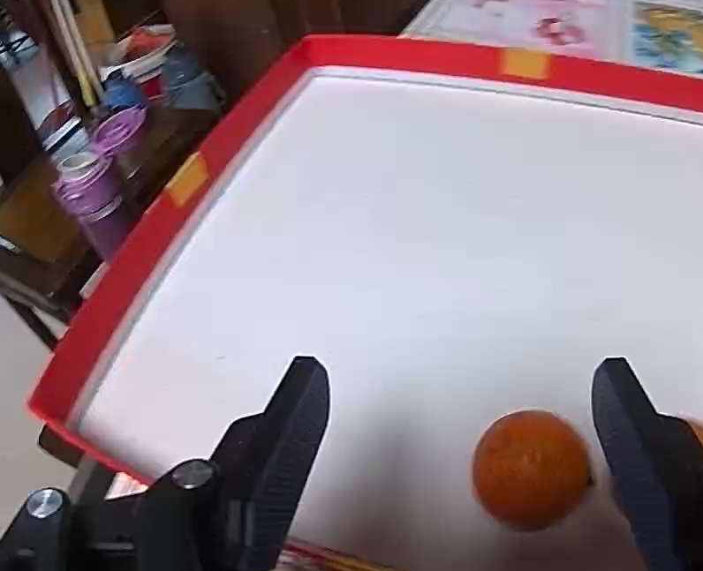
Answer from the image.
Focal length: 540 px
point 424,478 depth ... 163 mm
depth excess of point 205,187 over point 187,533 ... 175 mm
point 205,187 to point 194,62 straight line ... 1450 mm
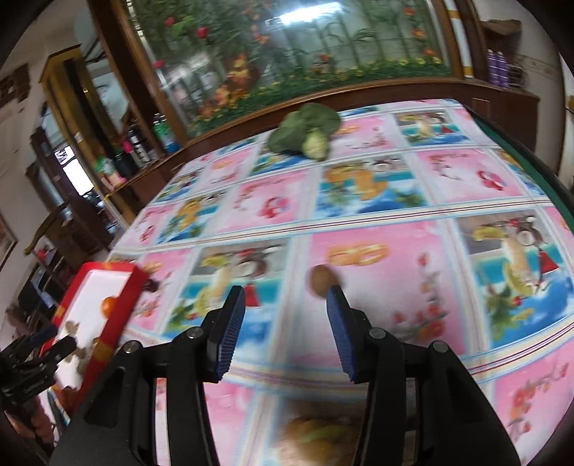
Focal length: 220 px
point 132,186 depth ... 1437 mm
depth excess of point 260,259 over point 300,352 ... 82 mm
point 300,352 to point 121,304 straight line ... 238 mm
